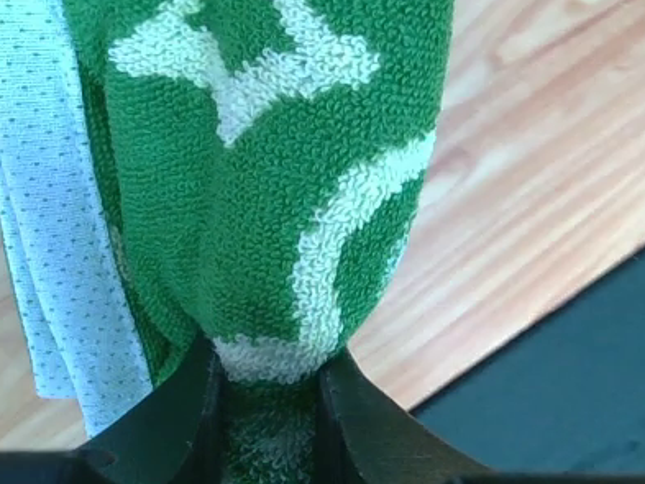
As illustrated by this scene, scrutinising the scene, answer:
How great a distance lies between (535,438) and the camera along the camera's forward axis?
20.0 cm

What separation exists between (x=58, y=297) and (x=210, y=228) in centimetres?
4.0

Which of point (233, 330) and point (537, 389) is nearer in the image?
point (233, 330)

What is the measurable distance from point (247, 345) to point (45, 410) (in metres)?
0.071

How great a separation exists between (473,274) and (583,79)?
0.058 m

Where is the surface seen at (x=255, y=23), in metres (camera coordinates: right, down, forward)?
(-0.010, -0.033, 0.096)

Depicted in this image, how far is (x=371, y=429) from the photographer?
0.089m

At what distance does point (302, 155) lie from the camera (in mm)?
99

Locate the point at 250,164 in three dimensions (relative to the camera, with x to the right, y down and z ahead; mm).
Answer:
(-12, -12, 101)

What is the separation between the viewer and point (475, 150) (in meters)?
0.167

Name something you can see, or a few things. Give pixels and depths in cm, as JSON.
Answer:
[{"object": "dark green towel", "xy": [266, 107], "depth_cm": 9.9}]

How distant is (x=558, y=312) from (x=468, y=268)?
35 mm

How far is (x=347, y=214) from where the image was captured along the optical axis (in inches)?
4.04

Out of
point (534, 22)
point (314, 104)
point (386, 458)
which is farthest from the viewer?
point (534, 22)

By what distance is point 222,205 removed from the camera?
4.12 inches

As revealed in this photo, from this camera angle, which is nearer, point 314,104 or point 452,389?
point 314,104

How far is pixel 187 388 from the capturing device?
102 millimetres

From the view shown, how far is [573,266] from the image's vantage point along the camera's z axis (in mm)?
188
